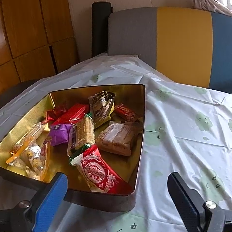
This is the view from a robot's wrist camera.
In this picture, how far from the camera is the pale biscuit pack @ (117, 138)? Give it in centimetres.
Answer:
24.5 cm, roughly.
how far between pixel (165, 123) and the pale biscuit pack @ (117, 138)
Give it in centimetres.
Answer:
My estimate is 11.8 cm.
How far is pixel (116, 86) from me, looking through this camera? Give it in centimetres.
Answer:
Maybe 36.7 cm.
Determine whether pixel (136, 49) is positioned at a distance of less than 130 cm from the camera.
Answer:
yes
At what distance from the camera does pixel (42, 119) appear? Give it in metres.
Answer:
Approximately 0.381 m.
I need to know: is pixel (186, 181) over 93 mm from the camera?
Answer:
yes
